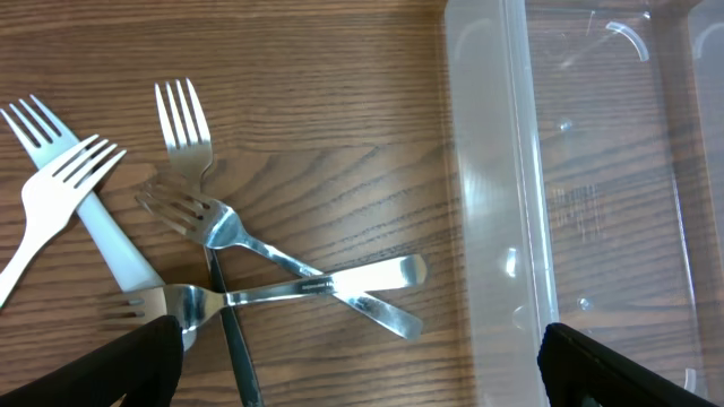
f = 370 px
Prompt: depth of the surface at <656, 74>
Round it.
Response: 27 cm

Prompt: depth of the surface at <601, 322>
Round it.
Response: 24 cm

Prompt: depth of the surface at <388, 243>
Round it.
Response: 23 cm

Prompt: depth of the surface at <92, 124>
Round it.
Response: 21 cm

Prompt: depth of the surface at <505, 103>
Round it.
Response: 15 cm

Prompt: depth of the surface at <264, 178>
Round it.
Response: 22 cm

